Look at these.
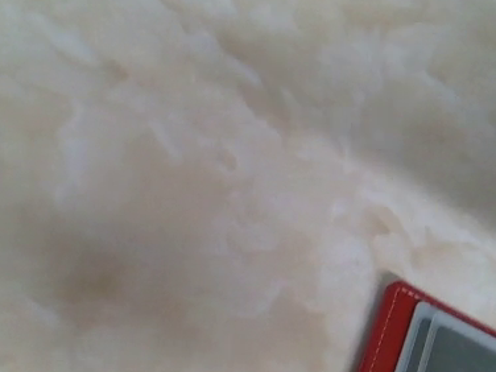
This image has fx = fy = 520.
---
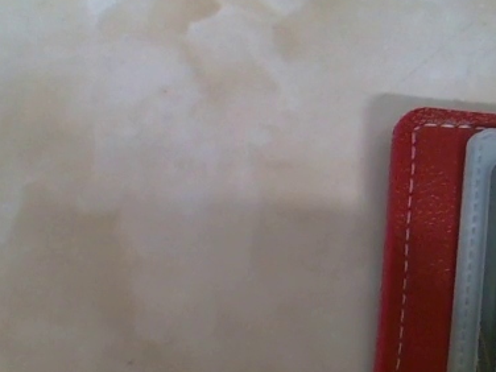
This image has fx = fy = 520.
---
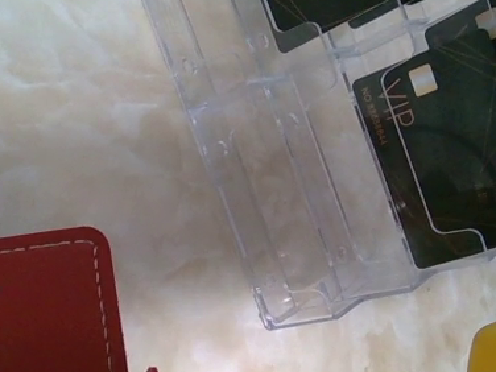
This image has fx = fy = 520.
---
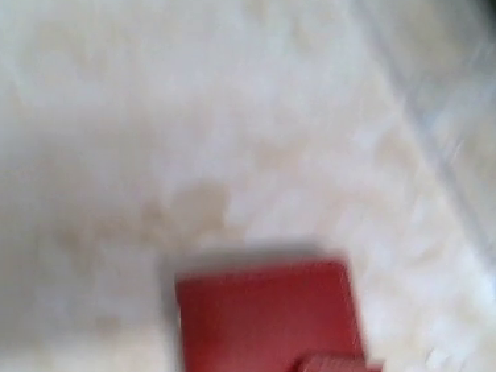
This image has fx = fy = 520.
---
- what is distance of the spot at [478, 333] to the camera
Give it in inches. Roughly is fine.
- Roughly 10 inches
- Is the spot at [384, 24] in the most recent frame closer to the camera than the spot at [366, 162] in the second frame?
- No
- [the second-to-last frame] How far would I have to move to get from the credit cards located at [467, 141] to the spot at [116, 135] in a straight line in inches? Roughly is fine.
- Roughly 5 inches
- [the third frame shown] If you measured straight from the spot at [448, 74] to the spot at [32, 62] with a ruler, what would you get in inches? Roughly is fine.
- Roughly 6 inches
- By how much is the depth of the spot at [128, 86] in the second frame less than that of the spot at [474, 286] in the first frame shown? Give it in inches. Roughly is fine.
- 5 inches
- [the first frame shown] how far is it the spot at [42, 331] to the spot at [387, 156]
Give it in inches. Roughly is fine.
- Roughly 6 inches
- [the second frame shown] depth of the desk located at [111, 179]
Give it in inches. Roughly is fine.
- Roughly 4 inches
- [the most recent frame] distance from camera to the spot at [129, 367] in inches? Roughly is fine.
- Roughly 8 inches
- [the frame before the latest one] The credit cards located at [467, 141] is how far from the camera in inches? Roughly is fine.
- Roughly 8 inches
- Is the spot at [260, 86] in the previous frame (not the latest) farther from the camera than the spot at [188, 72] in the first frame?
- Yes
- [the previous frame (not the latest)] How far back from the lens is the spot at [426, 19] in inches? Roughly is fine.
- Roughly 9 inches
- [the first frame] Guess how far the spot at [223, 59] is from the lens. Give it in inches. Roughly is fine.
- Roughly 9 inches
